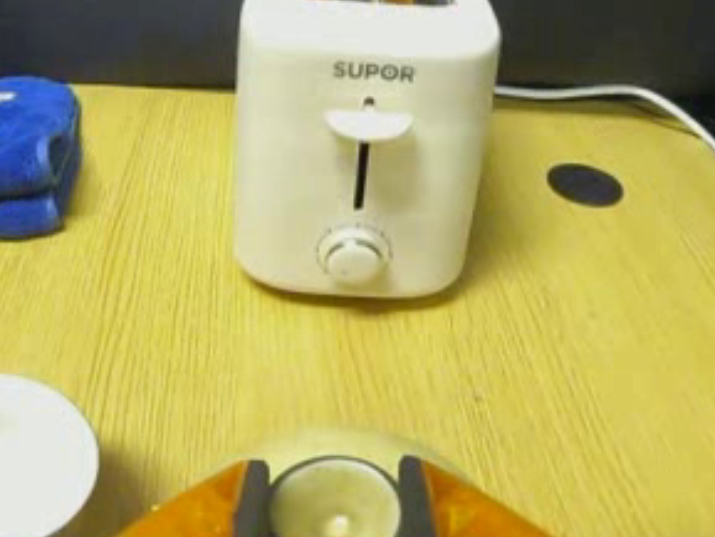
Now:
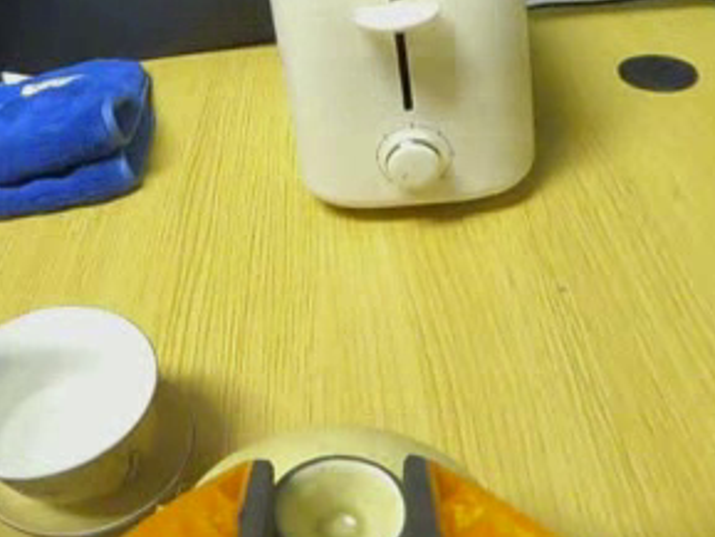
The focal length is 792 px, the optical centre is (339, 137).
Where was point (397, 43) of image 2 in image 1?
[361, 147]
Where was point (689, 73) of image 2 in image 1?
[614, 188]
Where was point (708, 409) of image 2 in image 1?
[604, 530]
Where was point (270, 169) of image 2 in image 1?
[198, 231]
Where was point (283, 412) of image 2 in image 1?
hidden
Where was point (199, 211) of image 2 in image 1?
[122, 268]
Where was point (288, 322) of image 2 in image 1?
[208, 401]
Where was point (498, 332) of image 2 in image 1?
[413, 436]
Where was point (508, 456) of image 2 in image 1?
out of view
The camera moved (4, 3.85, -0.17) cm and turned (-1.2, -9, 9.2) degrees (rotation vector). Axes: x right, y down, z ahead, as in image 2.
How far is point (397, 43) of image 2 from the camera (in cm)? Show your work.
Match in image 1: (361, 147)
Lens distortion: too large to triangulate
Depth ≈ 36.1 cm
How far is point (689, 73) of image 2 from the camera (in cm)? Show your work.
Match in image 1: (614, 188)
Lens distortion: too large to triangulate
Depth ≈ 50.3 cm
